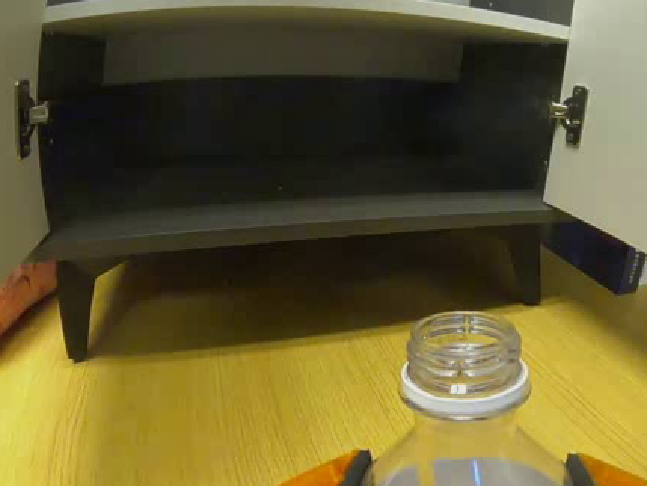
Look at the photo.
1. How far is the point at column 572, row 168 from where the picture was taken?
approx. 36 centimetres
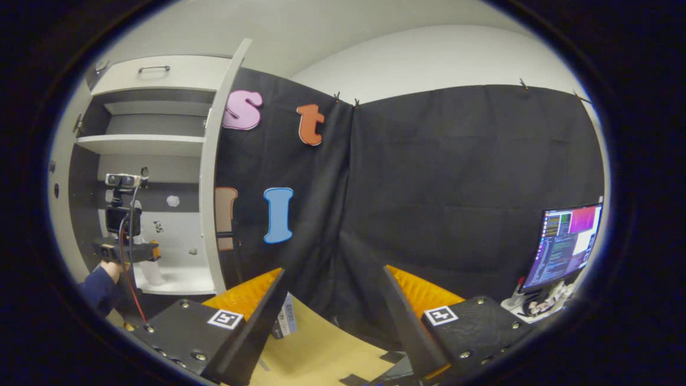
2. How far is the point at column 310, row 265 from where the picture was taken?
approx. 102 centimetres
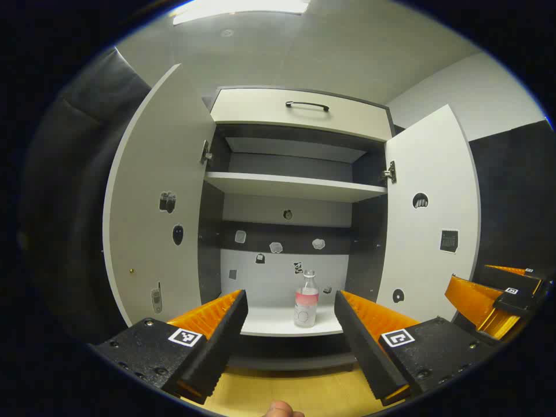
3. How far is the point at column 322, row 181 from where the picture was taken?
approx. 43 centimetres
